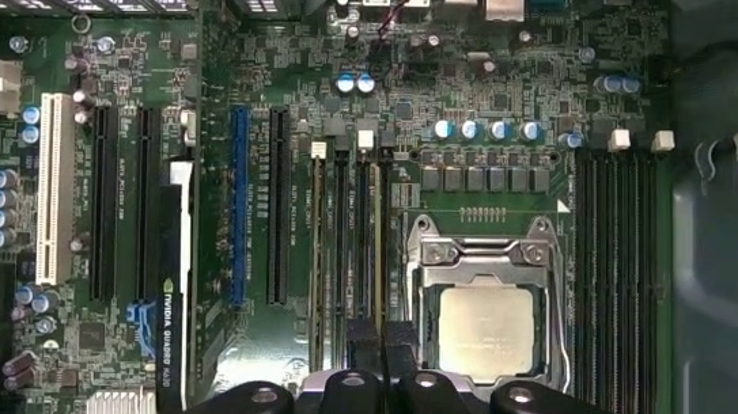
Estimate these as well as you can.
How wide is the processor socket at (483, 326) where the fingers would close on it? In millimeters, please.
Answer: 43
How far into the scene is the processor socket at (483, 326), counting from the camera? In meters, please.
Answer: 0.245
